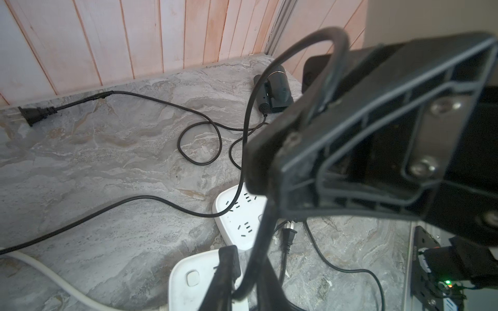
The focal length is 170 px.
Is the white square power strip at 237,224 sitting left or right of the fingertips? Left
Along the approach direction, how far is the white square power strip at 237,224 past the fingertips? Approximately 14.3 centimetres
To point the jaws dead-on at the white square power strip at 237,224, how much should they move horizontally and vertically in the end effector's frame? Left: 1.1 centimetres / down: 12.5 centimetres
